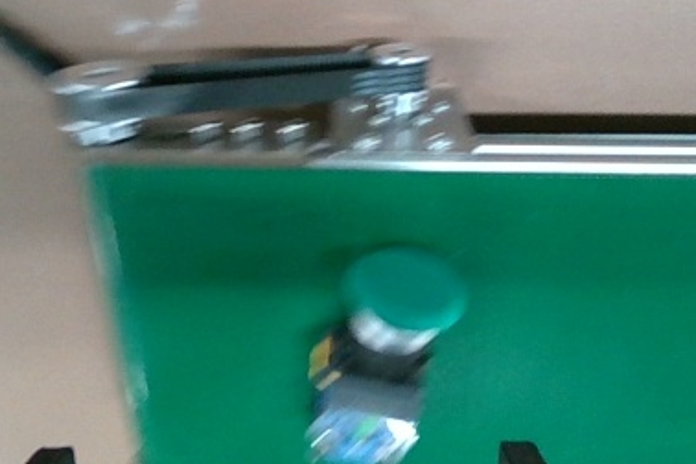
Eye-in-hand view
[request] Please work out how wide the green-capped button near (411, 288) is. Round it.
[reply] Close to 3 cm.
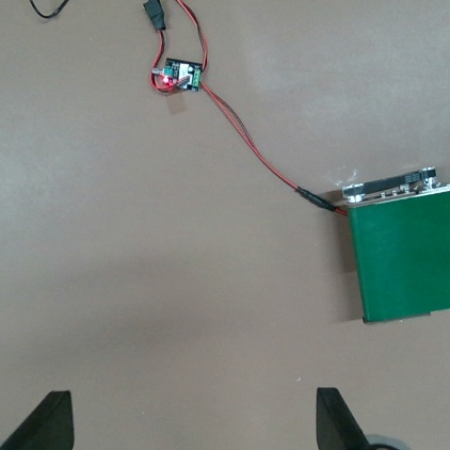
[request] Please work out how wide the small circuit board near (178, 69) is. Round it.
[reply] Close to 3 cm.
